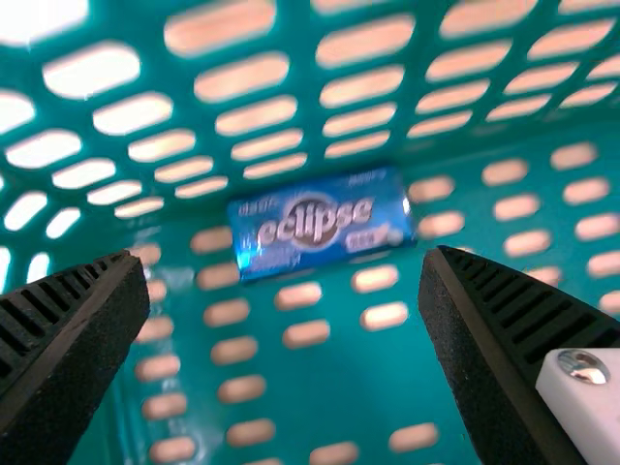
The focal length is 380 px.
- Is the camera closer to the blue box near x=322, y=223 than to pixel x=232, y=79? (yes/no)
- no
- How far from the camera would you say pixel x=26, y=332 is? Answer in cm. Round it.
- The depth is 8 cm.
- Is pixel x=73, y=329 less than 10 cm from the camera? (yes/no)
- yes
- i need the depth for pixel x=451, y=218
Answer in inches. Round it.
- About 7 in from the camera.
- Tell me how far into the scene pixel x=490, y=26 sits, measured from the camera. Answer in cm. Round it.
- Maybe 10 cm.
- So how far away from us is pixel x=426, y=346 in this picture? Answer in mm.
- Around 175 mm.
